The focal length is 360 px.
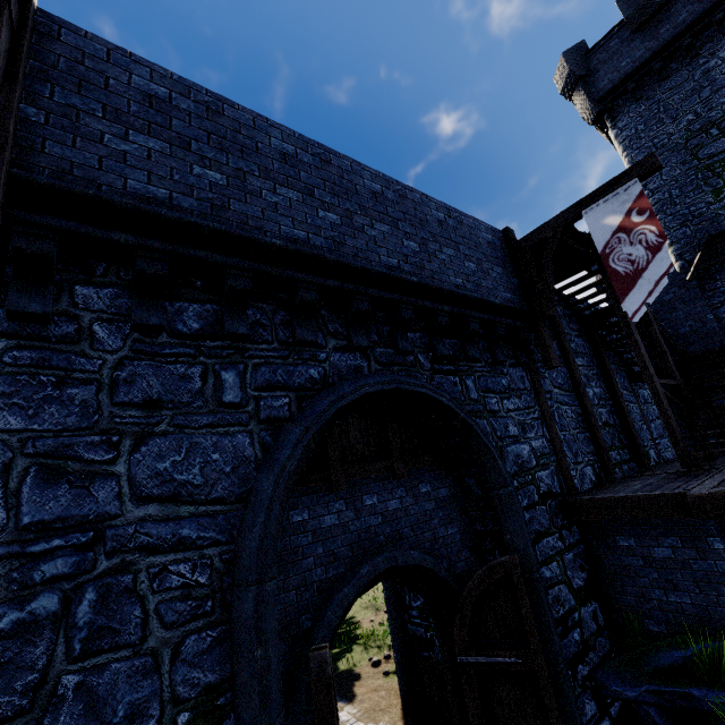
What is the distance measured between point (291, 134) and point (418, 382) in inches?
187

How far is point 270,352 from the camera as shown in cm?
503

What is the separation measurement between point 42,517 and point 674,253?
2075cm

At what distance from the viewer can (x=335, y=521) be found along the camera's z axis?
228 inches

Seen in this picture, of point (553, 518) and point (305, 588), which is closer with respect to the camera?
point (305, 588)

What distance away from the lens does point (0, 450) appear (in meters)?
3.15

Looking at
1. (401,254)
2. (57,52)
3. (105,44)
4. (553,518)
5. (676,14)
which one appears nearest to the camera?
(57,52)

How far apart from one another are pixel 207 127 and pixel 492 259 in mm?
6698

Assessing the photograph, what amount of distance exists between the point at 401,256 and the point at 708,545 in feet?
24.7

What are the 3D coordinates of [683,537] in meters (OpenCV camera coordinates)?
(5.95, 3.24, 6.71)

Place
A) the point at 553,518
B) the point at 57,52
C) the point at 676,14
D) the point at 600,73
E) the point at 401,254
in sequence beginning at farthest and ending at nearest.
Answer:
the point at 600,73, the point at 676,14, the point at 553,518, the point at 401,254, the point at 57,52

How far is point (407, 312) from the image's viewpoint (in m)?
6.53

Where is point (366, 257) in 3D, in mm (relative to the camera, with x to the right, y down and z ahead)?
(68, -1786, 6180)

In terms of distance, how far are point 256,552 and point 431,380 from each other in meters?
4.19

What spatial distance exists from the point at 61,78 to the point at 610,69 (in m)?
22.4

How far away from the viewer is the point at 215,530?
12.8ft

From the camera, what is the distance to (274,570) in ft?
13.1

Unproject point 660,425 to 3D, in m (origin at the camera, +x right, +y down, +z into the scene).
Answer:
(11.26, 2.37, 13.67)

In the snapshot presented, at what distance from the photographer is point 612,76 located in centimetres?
1691

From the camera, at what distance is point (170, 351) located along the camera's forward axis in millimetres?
4258

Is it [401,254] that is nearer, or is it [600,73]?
[401,254]

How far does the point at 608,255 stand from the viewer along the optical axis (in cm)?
770
